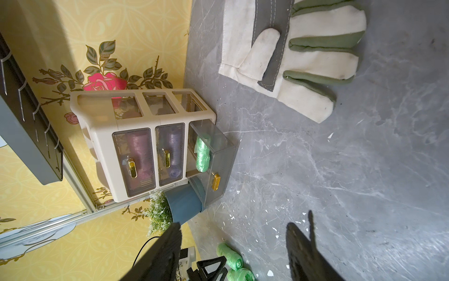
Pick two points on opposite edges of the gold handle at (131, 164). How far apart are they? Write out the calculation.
True size ≈ 5.0 cm
Opposite edges: (130, 157), (134, 178)
Size in pixels = sqrt((134 - 130)^2 + (178 - 157)^2) = 21 px
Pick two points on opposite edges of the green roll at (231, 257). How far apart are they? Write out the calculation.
True size ≈ 10.4 cm
Opposite edges: (217, 245), (242, 267)
Size in pixels = sqrt((242 - 217)^2 + (267 - 245)^2) = 33 px
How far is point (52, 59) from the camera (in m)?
0.391
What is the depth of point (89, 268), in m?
0.728
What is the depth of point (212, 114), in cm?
41.1
